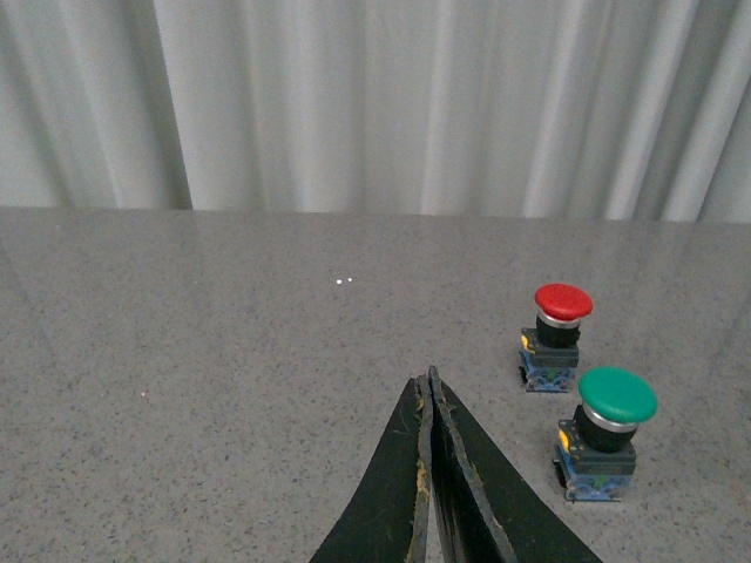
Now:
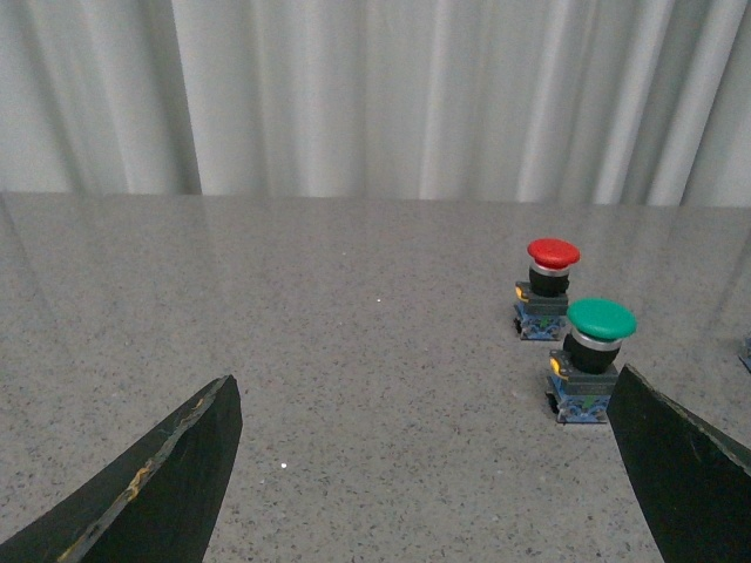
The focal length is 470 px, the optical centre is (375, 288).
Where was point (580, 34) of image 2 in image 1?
[593, 41]
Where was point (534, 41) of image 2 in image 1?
[544, 48]
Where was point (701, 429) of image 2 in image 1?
on the gripper
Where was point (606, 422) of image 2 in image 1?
[619, 501]
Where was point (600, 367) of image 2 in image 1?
[614, 446]
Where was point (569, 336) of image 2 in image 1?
[580, 408]
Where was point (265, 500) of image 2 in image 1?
out of view
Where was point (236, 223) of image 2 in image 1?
[227, 243]
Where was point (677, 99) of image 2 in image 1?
[697, 109]
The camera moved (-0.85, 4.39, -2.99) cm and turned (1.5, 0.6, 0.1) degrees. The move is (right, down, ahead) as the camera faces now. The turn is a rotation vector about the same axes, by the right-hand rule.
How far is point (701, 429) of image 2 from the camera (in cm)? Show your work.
Match in image 1: it moves with the camera, so can't triangulate
Estimated depth ≈ 8.1 cm
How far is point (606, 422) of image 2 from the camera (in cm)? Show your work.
Match in image 1: (619, 501)
Lens distortion: small
With the camera's turn undone = (619, 501) rotated by (-1.5, -0.6, -0.1) degrees = (616, 514)
Disparity in y = 514 − 422 = 92 px
Pixels from centre = 514 − 288 = 226 px
Depth = (focal length × move down − pixels from centre × move ahead) / disparity = (470 × 4.39 − 226 × (-2.99)) / 92 = (2063.3 − (-675.74)) / 92 = 2739.04 / 92 = 29.8 cm
